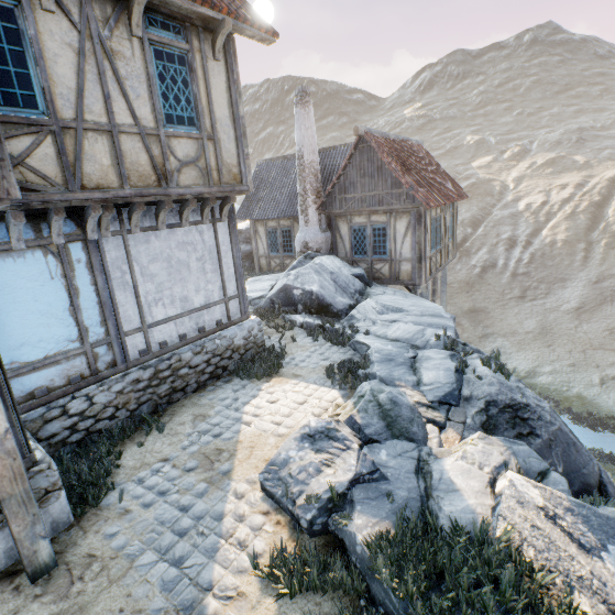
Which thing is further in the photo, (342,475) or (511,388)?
(511,388)

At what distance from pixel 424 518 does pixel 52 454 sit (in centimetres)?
546

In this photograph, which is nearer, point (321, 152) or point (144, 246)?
point (144, 246)

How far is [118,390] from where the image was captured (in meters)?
6.17

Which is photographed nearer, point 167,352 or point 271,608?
point 271,608

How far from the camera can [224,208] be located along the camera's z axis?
7.54m

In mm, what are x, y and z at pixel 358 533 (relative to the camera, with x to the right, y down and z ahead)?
(515, 2310, 3735)

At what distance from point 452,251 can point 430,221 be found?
4.60m

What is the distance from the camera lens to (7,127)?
4.24 metres

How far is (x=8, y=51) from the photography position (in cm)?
415

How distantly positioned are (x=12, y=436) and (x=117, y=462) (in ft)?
7.73

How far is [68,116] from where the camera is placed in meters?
4.74

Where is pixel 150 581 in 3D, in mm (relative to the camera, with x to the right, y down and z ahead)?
(-1654, 2863, 3768)

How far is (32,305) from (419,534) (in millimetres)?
5937

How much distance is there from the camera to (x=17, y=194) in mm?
3531

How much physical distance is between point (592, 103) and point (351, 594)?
314ft

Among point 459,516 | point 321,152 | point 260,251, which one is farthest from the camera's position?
point 260,251

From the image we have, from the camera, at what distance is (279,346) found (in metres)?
8.85

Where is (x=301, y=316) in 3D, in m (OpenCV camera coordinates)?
(-0.18, 0.25, 10.89)

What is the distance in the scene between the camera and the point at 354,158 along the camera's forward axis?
1367 cm

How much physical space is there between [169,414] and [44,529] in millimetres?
2943

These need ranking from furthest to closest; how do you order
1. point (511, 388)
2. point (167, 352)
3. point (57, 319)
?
1. point (167, 352)
2. point (511, 388)
3. point (57, 319)

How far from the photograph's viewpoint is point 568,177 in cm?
4503
